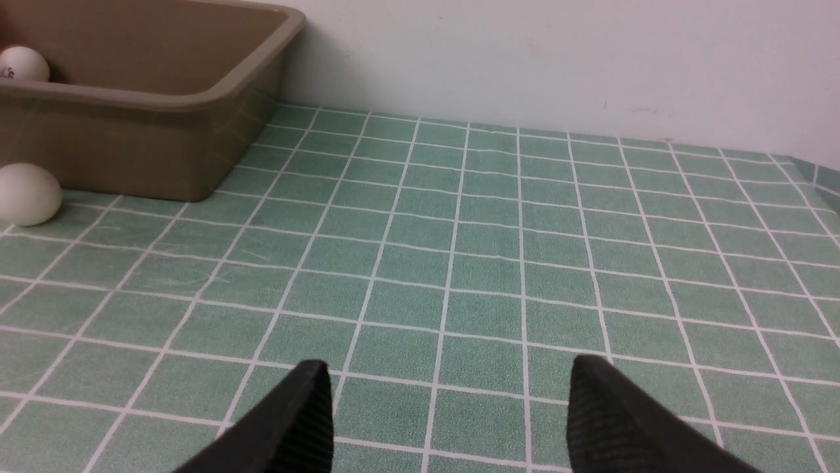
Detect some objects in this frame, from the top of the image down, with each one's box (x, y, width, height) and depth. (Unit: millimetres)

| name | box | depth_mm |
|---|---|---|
| brown storage bin | [0, 0, 304, 201] | 358 |
| white ball | [0, 46, 50, 35] | 521 |
| white ball | [0, 163, 62, 63] | 374 |

